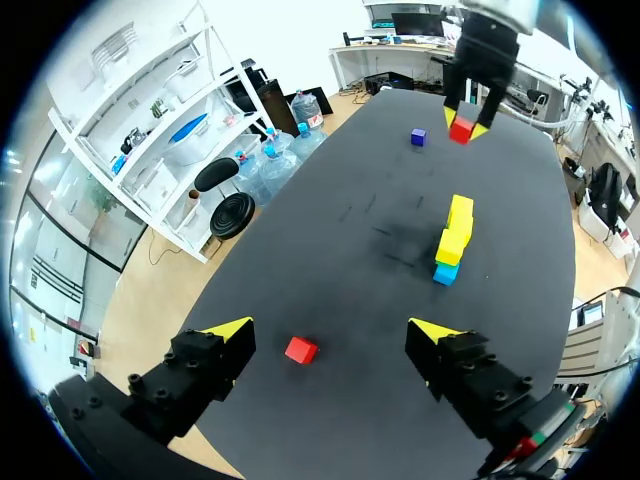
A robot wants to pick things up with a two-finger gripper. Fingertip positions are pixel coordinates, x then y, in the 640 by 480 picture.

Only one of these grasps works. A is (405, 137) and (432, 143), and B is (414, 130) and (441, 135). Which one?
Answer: A

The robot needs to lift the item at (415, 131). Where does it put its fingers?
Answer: [[409, 137], [429, 142]]

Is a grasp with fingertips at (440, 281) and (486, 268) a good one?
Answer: No

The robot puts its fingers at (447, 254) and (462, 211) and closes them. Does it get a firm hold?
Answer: No

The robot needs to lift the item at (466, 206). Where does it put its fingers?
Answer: [[438, 230], [472, 243]]

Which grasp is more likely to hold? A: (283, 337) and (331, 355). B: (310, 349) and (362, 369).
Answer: A

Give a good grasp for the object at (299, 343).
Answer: [[299, 364], [313, 338]]

